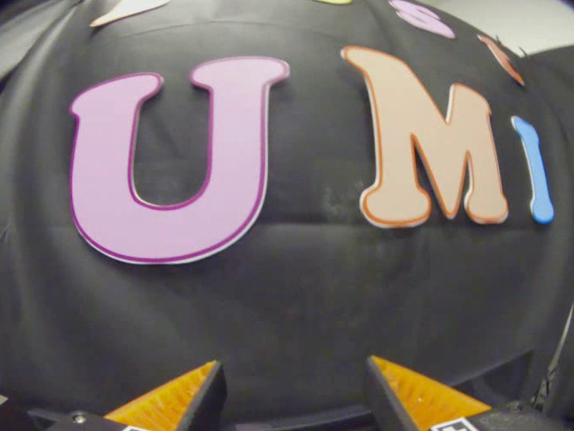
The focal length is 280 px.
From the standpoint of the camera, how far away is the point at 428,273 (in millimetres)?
345

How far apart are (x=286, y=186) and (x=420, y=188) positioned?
6.88 inches

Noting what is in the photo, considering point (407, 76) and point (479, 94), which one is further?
point (479, 94)

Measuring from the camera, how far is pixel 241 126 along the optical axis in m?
0.331

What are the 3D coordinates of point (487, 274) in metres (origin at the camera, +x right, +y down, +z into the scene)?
(0.329, 0.098, 0.367)

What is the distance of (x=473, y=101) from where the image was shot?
425 mm

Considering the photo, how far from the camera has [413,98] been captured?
0.366 metres

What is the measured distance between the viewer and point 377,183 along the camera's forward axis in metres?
0.328

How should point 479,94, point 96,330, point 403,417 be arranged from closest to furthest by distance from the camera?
point 403,417 < point 96,330 < point 479,94

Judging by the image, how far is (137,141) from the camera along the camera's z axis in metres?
0.318

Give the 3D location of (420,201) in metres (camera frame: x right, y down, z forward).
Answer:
(0.173, -0.026, 0.338)

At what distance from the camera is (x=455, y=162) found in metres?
0.368

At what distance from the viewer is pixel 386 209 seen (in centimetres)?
32.7

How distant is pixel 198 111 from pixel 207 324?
0.998ft

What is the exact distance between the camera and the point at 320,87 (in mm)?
360

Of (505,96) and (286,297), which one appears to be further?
(505,96)

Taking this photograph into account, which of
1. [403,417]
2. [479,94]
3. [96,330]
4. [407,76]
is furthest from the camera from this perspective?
[479,94]

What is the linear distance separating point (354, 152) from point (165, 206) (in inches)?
9.62

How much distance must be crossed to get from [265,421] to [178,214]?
33.4 centimetres

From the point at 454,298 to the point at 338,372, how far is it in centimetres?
21.5

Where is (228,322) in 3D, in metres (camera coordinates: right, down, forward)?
(-0.069, 0.140, 0.301)

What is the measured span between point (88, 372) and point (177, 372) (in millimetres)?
145
